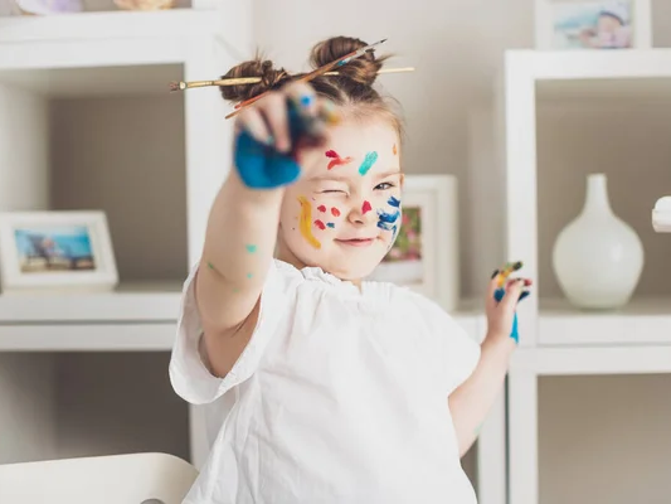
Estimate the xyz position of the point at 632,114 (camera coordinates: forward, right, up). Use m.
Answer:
(1.71, 0.58, 0.27)

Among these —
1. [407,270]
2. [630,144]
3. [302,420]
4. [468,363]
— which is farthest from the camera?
[630,144]

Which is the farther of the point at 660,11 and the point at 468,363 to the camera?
the point at 660,11

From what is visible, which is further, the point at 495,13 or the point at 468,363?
the point at 495,13

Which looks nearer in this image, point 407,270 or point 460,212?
point 407,270

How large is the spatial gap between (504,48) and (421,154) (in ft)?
0.86

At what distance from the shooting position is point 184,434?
1.79 meters

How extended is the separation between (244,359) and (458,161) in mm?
968

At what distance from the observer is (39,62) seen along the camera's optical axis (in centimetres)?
134

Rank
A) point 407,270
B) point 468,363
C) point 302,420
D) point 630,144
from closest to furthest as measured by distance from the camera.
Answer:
1. point 302,420
2. point 468,363
3. point 407,270
4. point 630,144

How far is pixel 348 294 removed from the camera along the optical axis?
0.98 meters

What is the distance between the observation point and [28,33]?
1.34 meters

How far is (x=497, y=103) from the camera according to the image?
1.50 metres

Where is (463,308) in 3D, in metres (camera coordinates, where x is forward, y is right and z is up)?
(1.51, 0.22, -0.10)

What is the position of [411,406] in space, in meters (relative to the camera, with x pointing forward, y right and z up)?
(0.95, 0.08, -0.17)

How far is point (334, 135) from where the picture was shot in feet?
3.10

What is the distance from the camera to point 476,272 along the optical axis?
172 cm

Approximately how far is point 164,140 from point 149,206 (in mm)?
136

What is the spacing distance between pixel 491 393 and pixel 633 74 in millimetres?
553

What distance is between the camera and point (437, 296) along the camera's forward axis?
1465mm

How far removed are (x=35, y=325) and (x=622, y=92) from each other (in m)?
1.05

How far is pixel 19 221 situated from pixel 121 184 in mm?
353

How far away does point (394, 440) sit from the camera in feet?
3.07
